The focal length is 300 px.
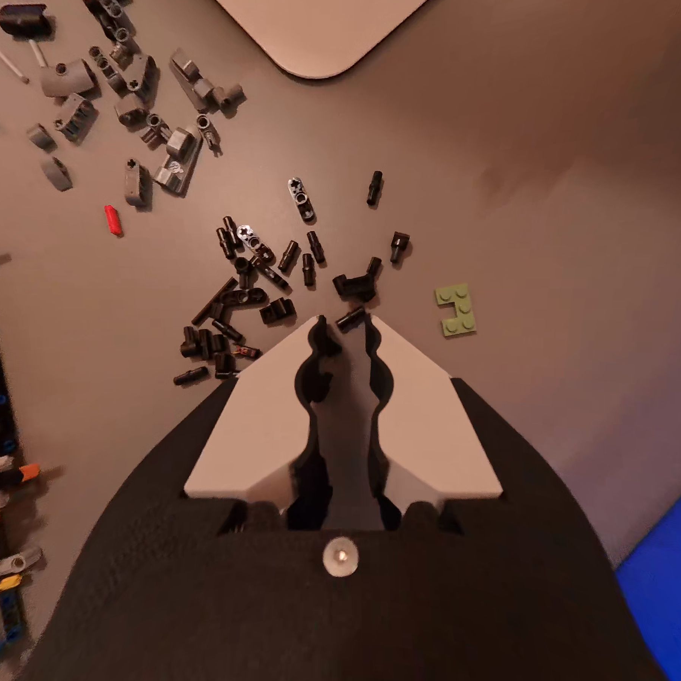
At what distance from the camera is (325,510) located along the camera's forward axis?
0.490 feet

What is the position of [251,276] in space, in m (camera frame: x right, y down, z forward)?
(-0.046, -0.033, 0.162)

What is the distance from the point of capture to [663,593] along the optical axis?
0.117 metres

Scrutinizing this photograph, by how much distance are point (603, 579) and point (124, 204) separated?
231 millimetres

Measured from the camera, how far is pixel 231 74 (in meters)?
0.173

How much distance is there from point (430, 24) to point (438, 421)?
214 millimetres

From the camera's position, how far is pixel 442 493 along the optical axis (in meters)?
0.062

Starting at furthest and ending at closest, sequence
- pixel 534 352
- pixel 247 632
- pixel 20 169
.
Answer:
pixel 20 169 > pixel 534 352 > pixel 247 632

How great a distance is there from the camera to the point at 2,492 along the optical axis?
0.481ft

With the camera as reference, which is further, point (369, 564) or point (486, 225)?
point (486, 225)

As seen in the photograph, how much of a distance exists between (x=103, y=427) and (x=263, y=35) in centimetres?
22.7

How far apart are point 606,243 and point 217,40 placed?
237 millimetres

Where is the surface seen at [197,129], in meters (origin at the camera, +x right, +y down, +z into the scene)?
(-0.078, -0.114, 0.170)

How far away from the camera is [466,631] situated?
0.041 meters

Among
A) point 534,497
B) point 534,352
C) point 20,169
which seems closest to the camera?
point 534,497

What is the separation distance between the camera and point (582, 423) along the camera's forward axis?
0.479ft

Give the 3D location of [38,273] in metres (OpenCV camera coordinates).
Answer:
(-0.164, -0.036, 0.169)

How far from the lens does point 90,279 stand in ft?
0.548

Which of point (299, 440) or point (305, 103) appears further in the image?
point (305, 103)

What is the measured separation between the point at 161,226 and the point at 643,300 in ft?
0.827

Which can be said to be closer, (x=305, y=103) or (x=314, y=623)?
(x=314, y=623)

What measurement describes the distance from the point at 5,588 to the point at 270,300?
0.617 feet

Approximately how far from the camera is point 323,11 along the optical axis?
0.169 metres
